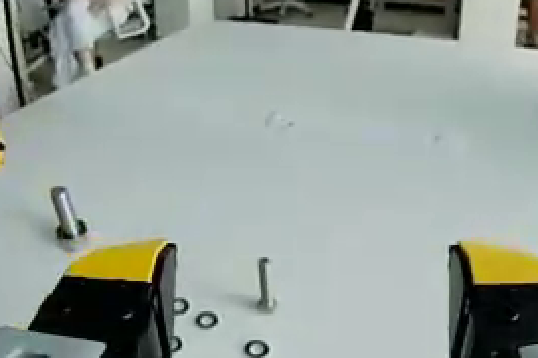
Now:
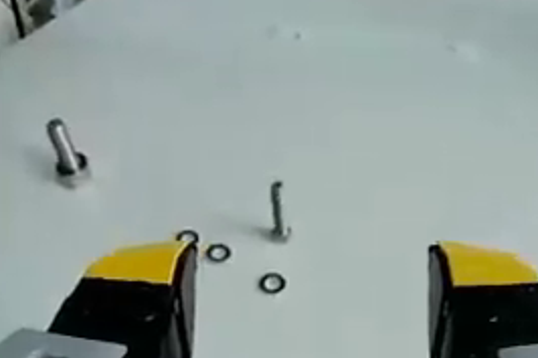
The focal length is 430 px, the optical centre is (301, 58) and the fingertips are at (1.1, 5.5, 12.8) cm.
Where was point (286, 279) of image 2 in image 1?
[270, 346]
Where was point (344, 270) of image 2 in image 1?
[326, 338]
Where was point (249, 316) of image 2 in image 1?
out of view
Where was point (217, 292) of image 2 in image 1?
[203, 354]
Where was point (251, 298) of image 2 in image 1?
out of view
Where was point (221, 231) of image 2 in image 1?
[210, 300]
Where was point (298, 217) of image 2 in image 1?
[283, 290]
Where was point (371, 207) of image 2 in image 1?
[353, 282]
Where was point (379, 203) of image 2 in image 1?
[361, 278]
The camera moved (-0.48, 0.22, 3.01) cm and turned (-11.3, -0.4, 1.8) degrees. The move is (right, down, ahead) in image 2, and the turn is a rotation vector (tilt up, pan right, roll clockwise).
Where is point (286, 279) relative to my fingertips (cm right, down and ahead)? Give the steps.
In image 1: (270, 346)
Lens distortion: too large to triangulate
Depth ≈ 28.1 cm
Right of the camera ≈ -1.1 cm
Down from the camera ≈ 16.0 cm
Offset = (right, down, depth) − fingertips = (-1.1, 16.0, 28.1) − (1.1, 5.5, 12.8) = (-2.2, 10.5, 15.3) cm
Between the fingers? no
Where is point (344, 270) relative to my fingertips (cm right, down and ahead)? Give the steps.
In image 1: (326, 338)
Lens distortion: too large to triangulate
Depth ≈ 28.7 cm
Right of the camera ≈ 3.2 cm
Down from the camera ≈ 15.6 cm
Offset = (right, down, depth) − fingertips = (3.2, 15.6, 28.7) − (1.1, 5.5, 12.8) = (2.1, 10.1, 15.9) cm
Between the fingers? no
